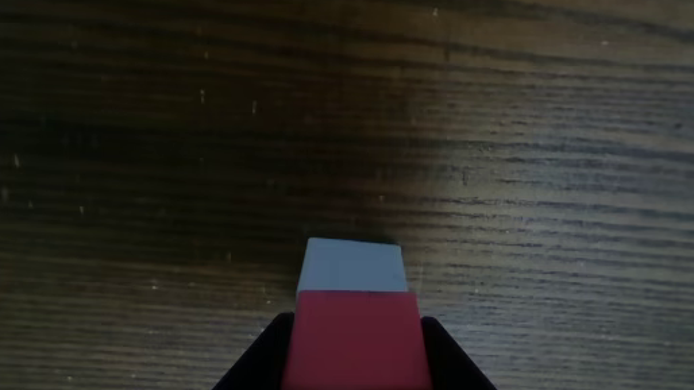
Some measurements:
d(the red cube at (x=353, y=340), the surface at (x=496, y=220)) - 6.0cm
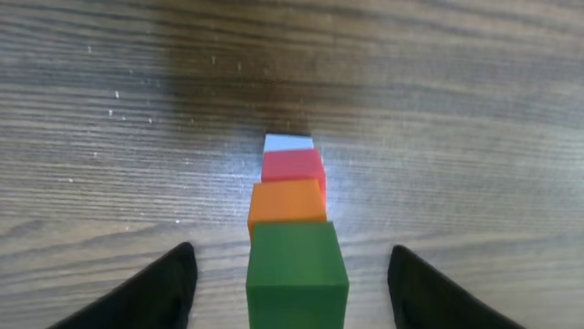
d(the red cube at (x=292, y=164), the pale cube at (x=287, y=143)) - 3.5cm
